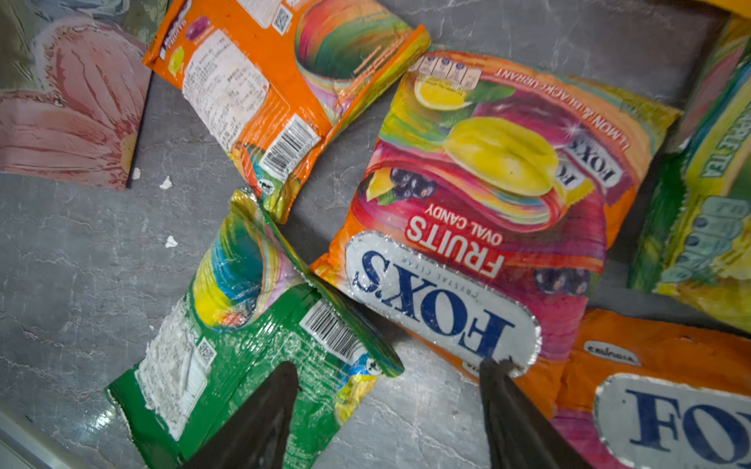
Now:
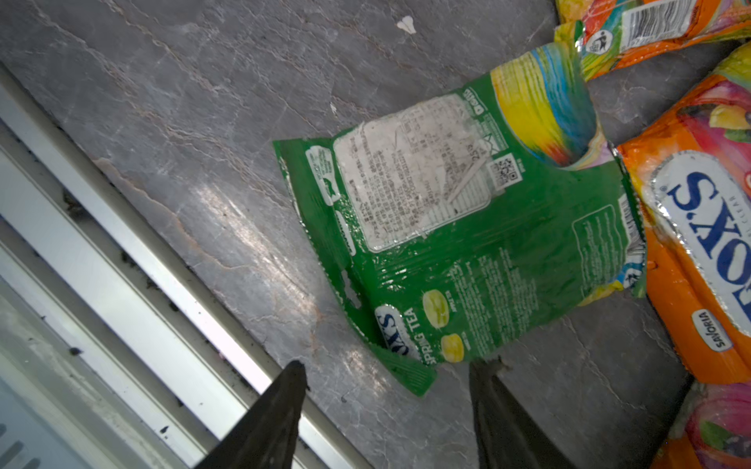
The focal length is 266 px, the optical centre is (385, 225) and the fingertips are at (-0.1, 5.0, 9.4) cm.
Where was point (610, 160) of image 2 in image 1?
[286, 289]
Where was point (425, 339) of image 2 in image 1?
out of view
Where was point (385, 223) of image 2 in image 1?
[172, 417]
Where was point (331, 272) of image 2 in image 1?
out of view
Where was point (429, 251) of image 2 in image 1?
[197, 429]
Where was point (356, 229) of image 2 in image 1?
[166, 426]
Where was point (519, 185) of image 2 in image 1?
[217, 358]
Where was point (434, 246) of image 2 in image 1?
[198, 424]
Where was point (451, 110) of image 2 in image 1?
[176, 314]
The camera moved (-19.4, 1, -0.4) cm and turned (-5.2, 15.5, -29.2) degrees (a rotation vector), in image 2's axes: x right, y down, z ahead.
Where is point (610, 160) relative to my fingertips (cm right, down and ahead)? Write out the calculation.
Match in image 1: (286, 289)
Lens distortion: small
Without the rotation = (286, 289) rotated by (5.2, -15.5, 29.2) degrees = (180, 189)
Shift in x = 180 - 610 = -430 px
Pixels from centre = 180 - 385 = -205 px
Depth = (focal length * move right - pixels from centre * move ahead) / shift = (266 * (-19.4) - (-205) * (-0.4)) / (-430) = (-5160.4 - 82) / (-430) = -5242.4 / (-430) = 12.2 cm
Right of the camera ~ 10.3 cm
Down from the camera ~ -2.8 cm
Offset = (right, down, depth) - fingertips = (10.3, -2.8, 12.2) - (-0.1, 5.0, 9.4) = (10.4, -7.8, 2.8) cm
If I closed now, would that point be between the fingertips? no
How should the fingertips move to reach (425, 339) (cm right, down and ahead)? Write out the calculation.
Match in image 1: out of view, so can't triangulate
Estimated depth ~ 12.7 cm
Right of the camera ~ 1.9 cm
Down from the camera ~ 5.1 cm
Offset = (right, down, depth) - fingertips = (1.9, 5.1, 12.7) - (-0.1, 5.0, 9.4) = (2.0, 0.1, 3.3) cm
If I closed now, would that point be between the fingertips? no
